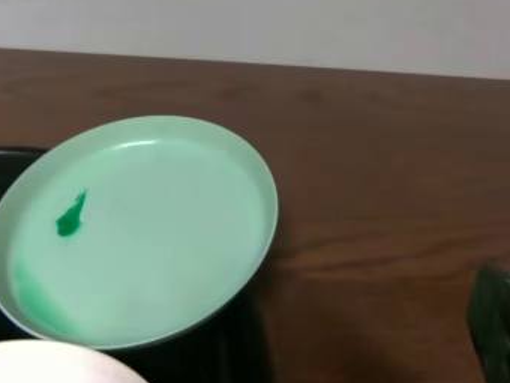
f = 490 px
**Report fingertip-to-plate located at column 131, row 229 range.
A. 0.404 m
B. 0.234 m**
B

